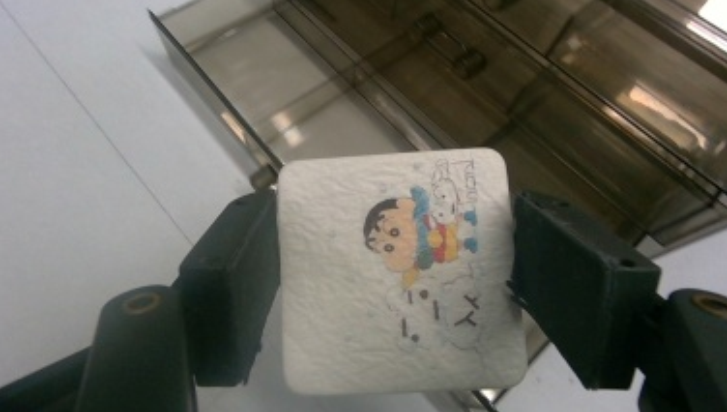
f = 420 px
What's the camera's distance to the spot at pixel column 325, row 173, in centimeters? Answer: 9.1 centimeters
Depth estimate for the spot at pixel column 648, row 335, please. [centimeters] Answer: 6.4 centimeters
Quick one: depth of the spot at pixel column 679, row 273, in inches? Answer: 7.9 inches
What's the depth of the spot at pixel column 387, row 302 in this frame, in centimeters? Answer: 8.5 centimeters
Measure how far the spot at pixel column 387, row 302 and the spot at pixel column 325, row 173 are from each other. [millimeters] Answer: 30 millimeters
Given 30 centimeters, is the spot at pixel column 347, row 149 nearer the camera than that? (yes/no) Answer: yes
